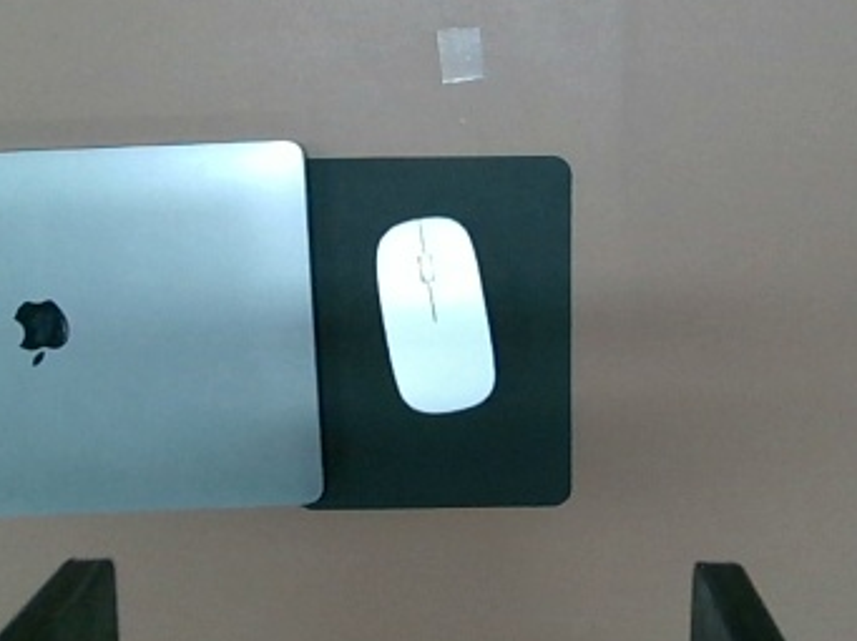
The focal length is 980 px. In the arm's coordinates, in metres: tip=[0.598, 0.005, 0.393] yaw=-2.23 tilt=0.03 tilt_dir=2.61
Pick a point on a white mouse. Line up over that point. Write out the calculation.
White mouse: at (428, 280)
Spot straight below the gripper: (447, 246)
Error right in the image ≈ -0.011 m
Error up in the image ≈ -0.017 m
Image right, in the arm's axes = (cos(yaw), sin(yaw)) = (cos(-2.23), sin(-2.23)) = (-0.612, -0.790)
Image up, in the arm's axes = (-sin(yaw), cos(yaw)) = (0.790, -0.612)
Move = error right × image right + error up × image up = -0.011 × (-0.612, -0.790) + (-0.017) × (0.790, -0.612) = (-0.007, 0.019) m
New position = tip + move = (0.598, 0.005) + (-0.007, 0.019) = (0.591, 0.024) m
Distance to move = √((-0.007)² + 0.019²) = 0.02025 m
Lined up to begin with (within 0.02 m)? 0.02025 ≥ 0.02, so no
